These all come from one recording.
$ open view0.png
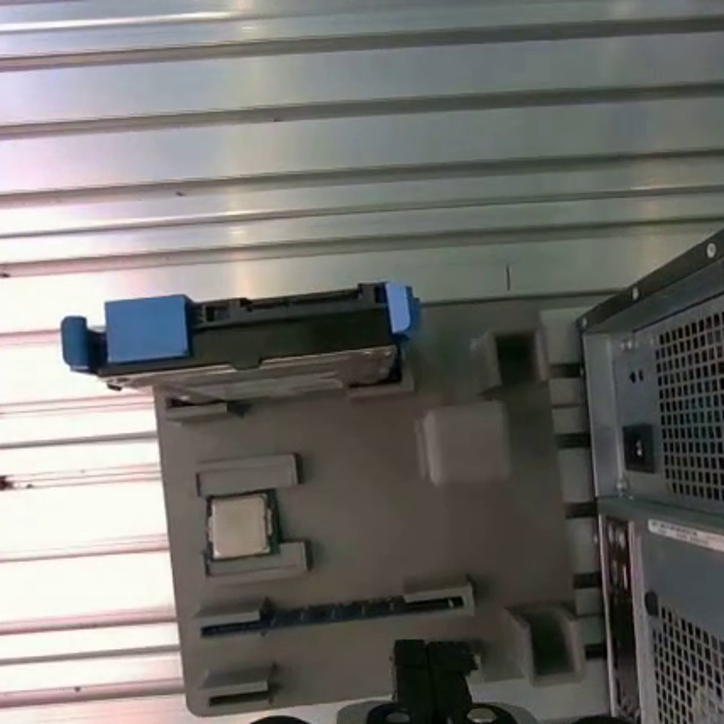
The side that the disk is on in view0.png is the left.
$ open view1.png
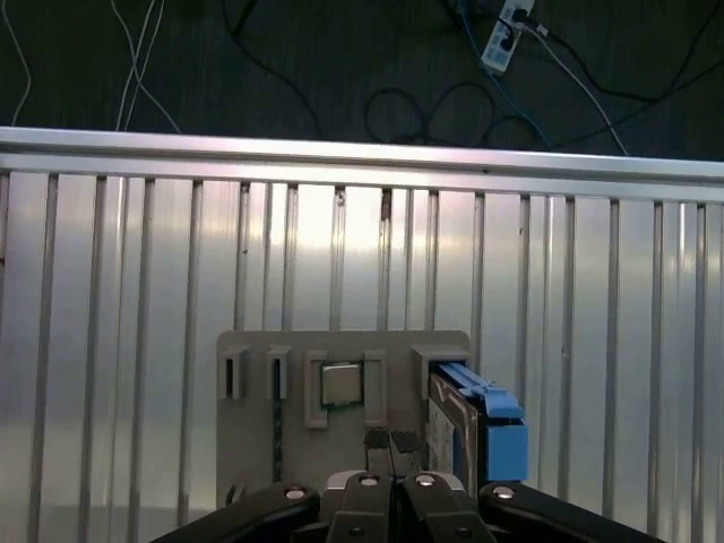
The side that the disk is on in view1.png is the right.
